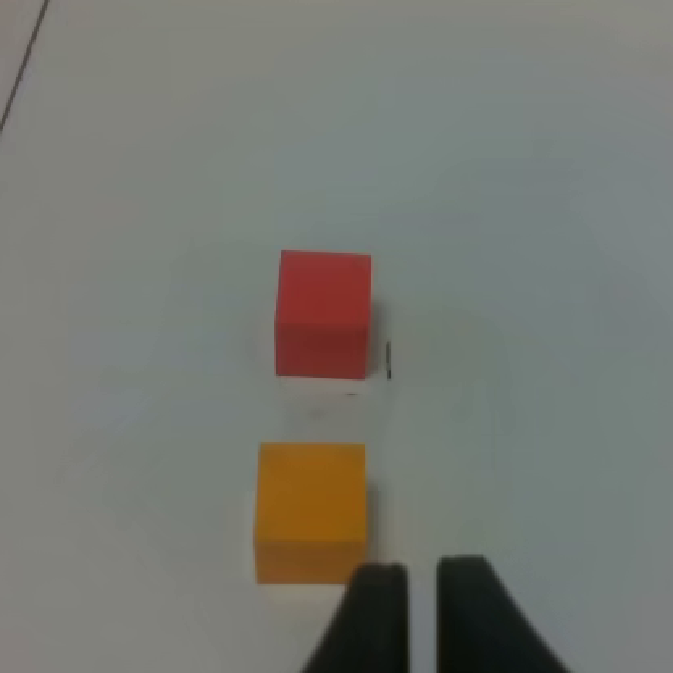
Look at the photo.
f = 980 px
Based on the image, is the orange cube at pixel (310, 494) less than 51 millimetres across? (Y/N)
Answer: Y
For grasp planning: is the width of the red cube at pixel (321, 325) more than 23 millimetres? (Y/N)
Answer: Y
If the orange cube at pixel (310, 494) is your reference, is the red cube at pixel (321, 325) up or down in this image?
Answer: Up
